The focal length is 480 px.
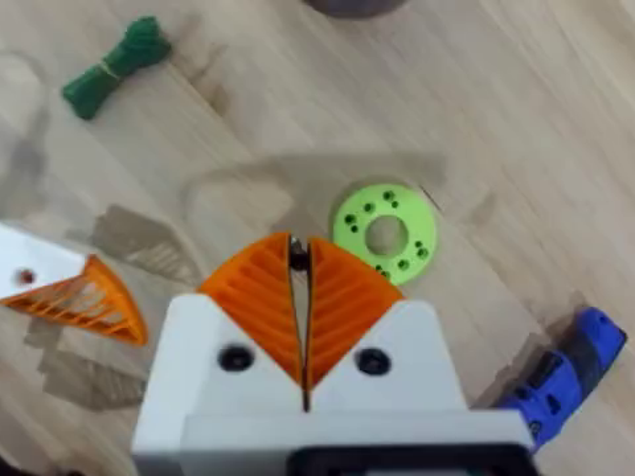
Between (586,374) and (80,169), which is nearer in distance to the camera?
(80,169)

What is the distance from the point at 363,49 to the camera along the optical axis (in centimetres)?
40.9

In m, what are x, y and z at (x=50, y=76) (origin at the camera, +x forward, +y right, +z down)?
(0.390, -0.222, -0.135)

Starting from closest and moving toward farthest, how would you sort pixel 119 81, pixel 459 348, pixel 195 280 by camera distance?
pixel 119 81, pixel 195 280, pixel 459 348

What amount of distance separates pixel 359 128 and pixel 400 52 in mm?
72

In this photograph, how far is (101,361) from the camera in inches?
16.82

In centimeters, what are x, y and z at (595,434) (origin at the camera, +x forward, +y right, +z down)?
(48.0, 26.5, 18.8)

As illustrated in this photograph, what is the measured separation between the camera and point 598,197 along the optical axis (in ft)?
1.465

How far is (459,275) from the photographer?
1.461 ft

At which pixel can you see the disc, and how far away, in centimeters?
(384, 234), 43.1 centimeters

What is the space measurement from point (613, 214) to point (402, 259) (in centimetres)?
20.0

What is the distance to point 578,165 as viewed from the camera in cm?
44.1

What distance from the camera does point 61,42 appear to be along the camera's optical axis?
387 millimetres

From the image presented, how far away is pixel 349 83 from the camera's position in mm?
412

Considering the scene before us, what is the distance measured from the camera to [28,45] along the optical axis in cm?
38.5

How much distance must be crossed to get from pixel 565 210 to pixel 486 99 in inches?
4.87

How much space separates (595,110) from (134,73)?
15.70 inches

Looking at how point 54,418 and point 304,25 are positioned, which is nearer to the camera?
point 304,25
